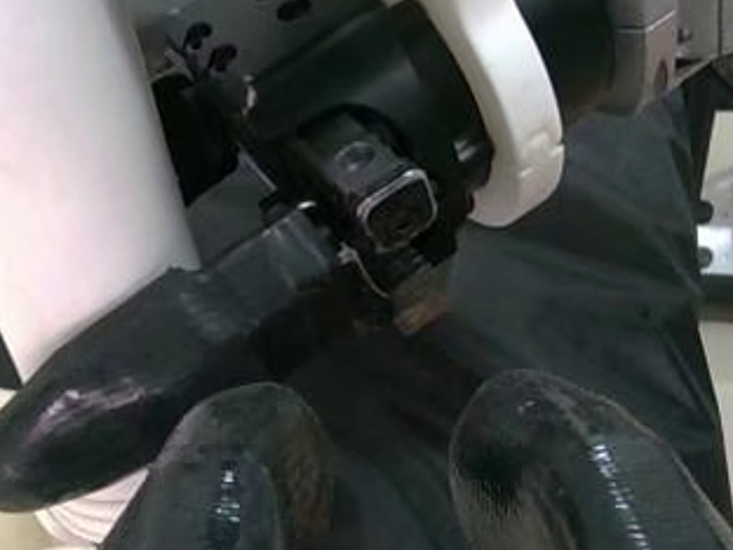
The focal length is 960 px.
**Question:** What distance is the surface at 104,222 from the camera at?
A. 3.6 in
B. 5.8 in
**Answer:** B

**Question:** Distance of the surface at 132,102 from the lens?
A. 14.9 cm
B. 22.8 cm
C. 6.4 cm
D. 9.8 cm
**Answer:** A

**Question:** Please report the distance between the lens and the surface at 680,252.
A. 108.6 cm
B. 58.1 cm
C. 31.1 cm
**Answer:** C

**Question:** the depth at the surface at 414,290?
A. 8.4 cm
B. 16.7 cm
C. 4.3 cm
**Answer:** B

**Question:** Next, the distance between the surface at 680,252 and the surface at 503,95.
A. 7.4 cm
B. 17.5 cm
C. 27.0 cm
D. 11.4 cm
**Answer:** B

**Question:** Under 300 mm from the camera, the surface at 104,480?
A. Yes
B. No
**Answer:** A

